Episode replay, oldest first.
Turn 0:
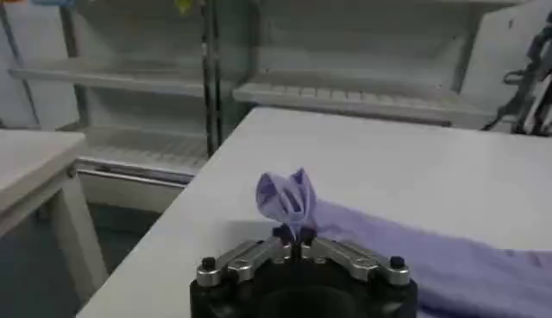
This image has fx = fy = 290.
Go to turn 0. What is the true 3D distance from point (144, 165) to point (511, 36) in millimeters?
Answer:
1619
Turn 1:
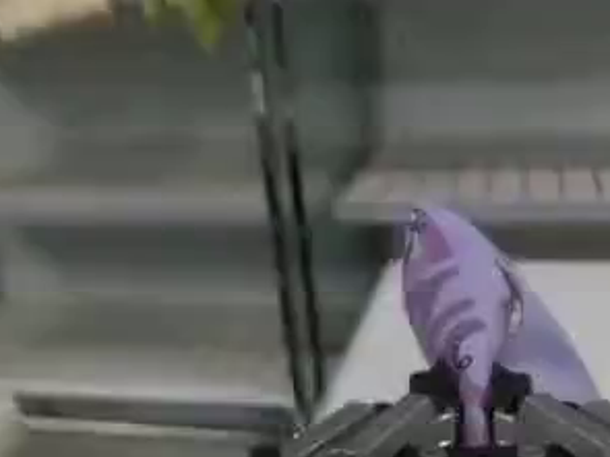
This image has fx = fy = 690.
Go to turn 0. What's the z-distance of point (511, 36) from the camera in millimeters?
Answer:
1154
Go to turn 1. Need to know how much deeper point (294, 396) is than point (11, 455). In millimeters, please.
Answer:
681
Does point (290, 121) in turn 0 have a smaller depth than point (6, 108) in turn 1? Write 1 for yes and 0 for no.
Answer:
1
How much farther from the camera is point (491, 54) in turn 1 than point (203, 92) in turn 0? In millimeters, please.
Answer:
261
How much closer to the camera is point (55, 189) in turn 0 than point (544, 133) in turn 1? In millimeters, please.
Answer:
886
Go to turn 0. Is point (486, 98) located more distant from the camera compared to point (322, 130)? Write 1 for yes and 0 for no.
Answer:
1
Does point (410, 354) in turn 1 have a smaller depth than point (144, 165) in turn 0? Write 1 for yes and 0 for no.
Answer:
1
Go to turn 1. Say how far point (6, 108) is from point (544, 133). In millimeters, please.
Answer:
1204
